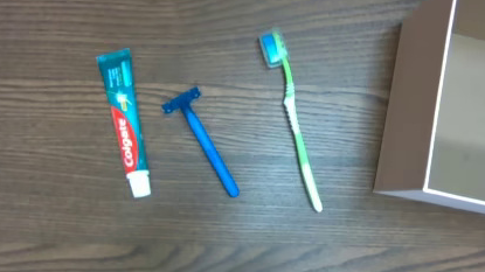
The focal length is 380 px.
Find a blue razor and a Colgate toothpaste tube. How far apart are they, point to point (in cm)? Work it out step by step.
Blue razor: at (181, 102), depth ≈ 36.9 cm
Colgate toothpaste tube: at (115, 62), depth ≈ 37.1 cm
Offset across the image ≈ 7.7 cm
Depth offset = 37.1 - 36.9 = 0.2 cm
Total distance = √(offset across the image² + depth offset²) = √(7.7² + 0.2²) = 7.7 cm
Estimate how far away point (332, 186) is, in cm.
38.4
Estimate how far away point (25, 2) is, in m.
0.38
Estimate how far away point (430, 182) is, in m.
0.39
